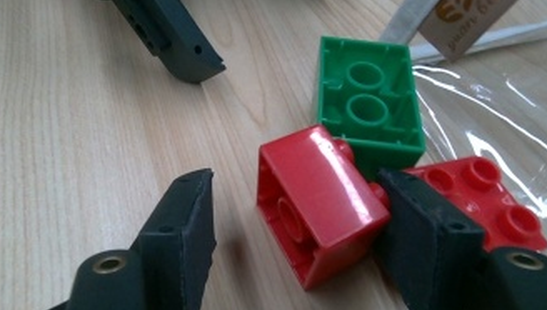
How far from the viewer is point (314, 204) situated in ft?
0.259

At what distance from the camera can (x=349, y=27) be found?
0.178m

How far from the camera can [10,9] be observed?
17.2cm

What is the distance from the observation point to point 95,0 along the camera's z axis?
179 millimetres

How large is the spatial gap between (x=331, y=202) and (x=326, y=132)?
0.019 metres

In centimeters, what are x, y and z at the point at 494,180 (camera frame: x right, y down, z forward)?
(5.9, 0.7, 9.8)

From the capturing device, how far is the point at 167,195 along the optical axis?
0.078 meters

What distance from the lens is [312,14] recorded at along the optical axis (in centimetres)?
18.3

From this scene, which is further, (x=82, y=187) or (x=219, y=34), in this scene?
(x=219, y=34)

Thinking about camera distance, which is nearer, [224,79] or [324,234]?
[324,234]

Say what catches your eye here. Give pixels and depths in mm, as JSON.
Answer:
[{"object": "red brick", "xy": [321, 204], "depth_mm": 79}, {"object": "green brick", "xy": [369, 105], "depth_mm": 103}]

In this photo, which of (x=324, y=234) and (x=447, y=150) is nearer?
(x=324, y=234)

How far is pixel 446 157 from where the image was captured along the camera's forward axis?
13.3 cm

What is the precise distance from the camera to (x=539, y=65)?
165 millimetres

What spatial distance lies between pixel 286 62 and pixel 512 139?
9.4 cm

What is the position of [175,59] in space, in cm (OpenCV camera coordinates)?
(-3.6, -3.5, 13.5)

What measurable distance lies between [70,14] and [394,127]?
15.8 cm
